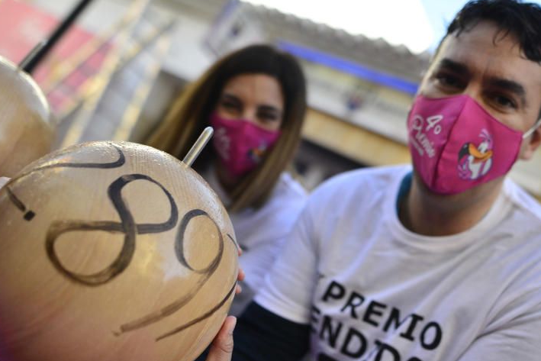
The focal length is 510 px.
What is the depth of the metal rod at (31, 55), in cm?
54.5
